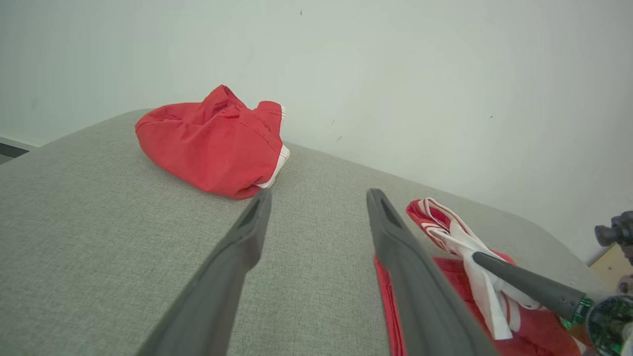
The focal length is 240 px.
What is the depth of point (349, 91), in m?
0.579
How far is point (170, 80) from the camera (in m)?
0.543
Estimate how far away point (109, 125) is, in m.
0.339
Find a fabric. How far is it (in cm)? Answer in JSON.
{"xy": [211, 140], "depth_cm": 29.2}
